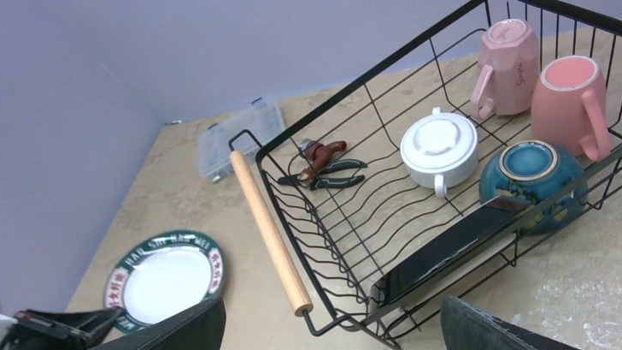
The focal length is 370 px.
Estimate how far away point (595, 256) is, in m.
0.426
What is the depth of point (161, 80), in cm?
90.6
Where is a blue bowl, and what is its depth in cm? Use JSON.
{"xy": [533, 167], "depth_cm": 41.5}
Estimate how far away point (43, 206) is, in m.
0.769
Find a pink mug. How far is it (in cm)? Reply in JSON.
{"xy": [569, 96], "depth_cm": 41.0}
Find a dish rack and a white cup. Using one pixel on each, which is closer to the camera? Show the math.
Dish rack: pixel (357, 227), depth ≈ 58.1 cm
White cup: pixel (438, 147), depth ≈ 50.5 cm
Compare the depths: 50.5 < 58.1
Closer: white cup
